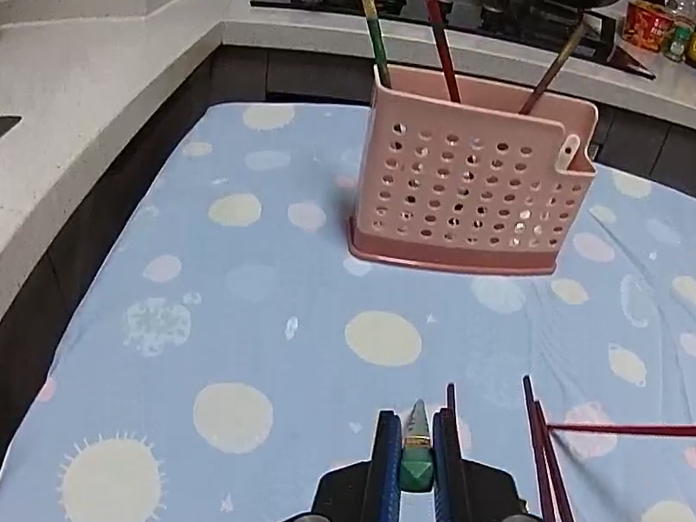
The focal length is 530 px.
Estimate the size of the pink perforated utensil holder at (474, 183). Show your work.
Real size: about 15.9 cm
Edges: (460, 271), (492, 81)
Size in pixels = sqrt((492 - 460)^2 + (271 - 81)^2) = 193 px
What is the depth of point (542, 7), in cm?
98.5
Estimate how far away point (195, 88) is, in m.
0.677
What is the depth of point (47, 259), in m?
0.362
